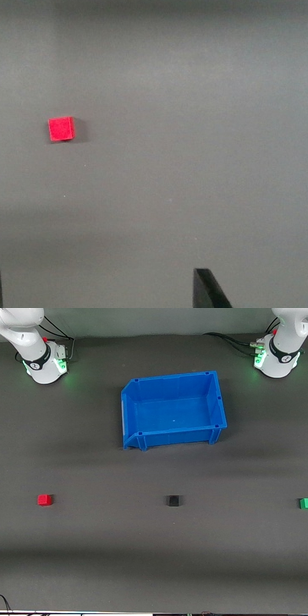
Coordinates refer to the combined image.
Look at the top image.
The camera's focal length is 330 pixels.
range to the red cube at pixel 62,128: 55 centimeters
camera depth of the point at 299,28: 59 centimeters
viewer distance to the point at 250,28: 58 centimeters
distance the red cube at pixel 62,128 to the point at 215,222: 32 centimeters
camera-to-point at 155,287 distance: 61 centimeters
camera-to-point at 215,222 distance: 61 centimeters
lens-to-point at 88,242 distance: 59 centimeters
